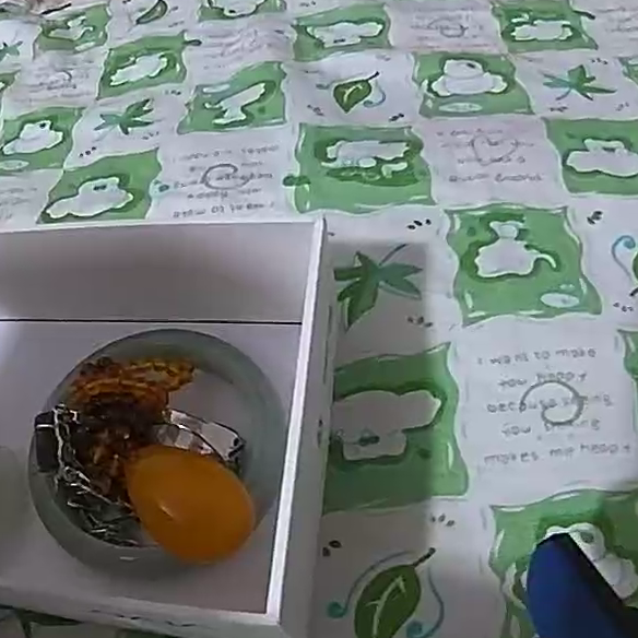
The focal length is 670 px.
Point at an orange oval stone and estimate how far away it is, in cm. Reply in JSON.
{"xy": [198, 510], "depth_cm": 15.1}
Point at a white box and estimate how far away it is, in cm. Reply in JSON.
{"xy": [27, 304], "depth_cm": 20.7}
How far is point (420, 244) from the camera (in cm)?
20.2
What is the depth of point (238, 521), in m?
0.152
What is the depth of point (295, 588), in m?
0.128
